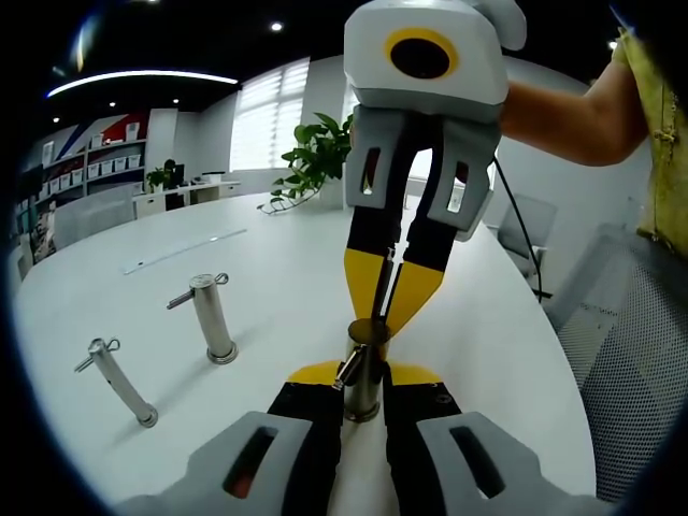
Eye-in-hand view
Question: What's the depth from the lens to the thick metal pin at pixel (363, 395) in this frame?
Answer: 10.6 centimeters

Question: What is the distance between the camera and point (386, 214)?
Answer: 11.0 centimeters

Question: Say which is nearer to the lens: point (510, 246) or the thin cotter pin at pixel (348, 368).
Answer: The thin cotter pin at pixel (348, 368)

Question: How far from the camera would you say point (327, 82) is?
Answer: 220.8 centimeters

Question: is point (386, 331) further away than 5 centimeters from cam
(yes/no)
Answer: Yes

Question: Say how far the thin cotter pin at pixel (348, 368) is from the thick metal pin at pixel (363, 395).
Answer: 3.1 centimeters

